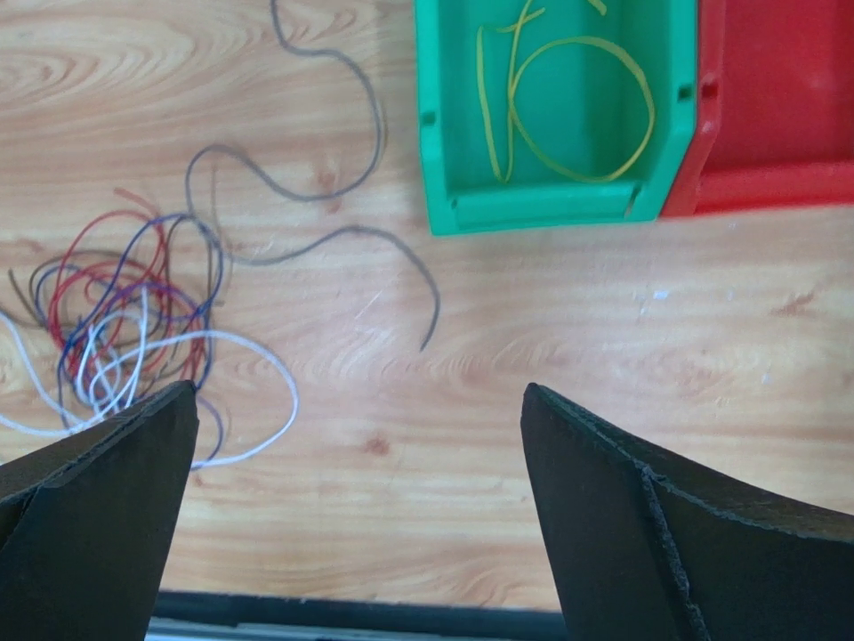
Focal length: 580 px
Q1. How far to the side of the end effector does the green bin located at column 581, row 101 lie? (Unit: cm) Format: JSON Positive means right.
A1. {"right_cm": 12.3}

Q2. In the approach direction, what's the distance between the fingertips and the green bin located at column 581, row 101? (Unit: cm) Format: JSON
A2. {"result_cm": 22.8}

